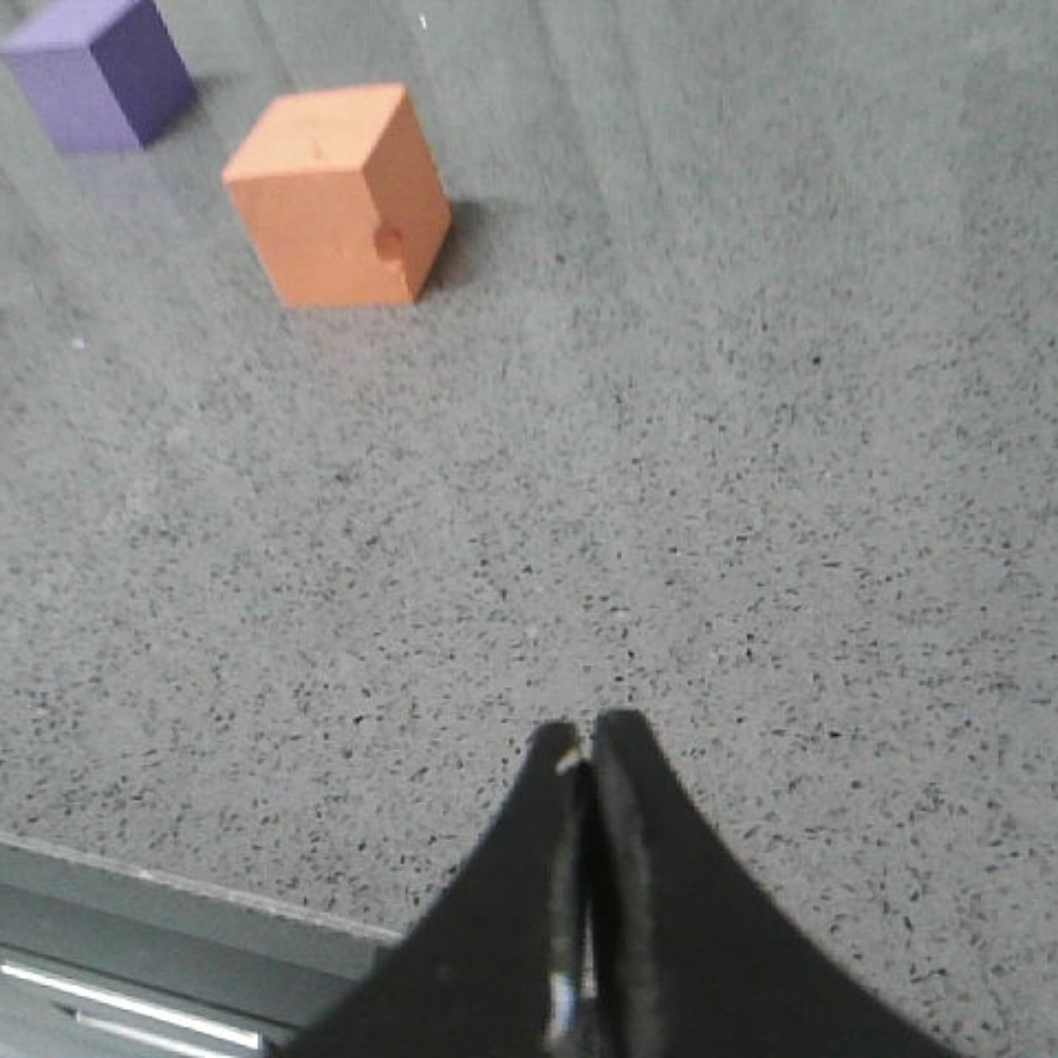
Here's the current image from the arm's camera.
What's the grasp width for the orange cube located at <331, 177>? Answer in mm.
About 81 millimetres, judging by the image.
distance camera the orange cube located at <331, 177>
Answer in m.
About 0.408 metres from the camera.
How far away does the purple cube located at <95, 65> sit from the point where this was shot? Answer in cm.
Depth: 56.2 centimetres.
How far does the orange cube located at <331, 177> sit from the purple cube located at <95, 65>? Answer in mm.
roughly 243 millimetres
